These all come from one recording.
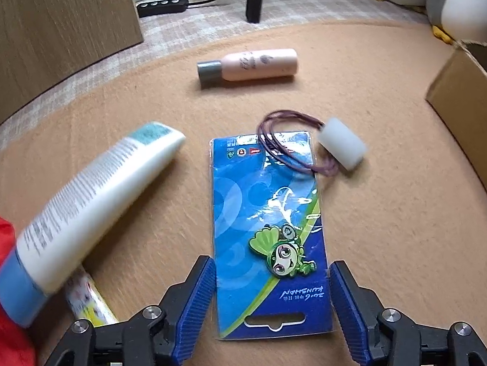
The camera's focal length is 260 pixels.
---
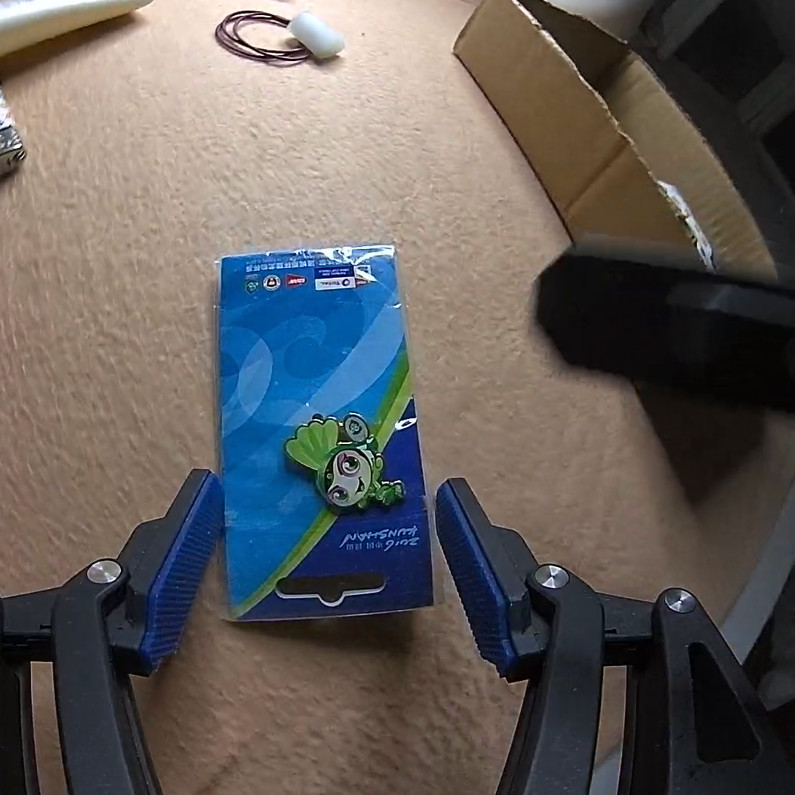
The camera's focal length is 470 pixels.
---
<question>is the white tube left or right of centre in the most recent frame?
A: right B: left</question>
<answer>B: left</answer>
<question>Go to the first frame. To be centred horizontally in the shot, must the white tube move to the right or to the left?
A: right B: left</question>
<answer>A: right</answer>
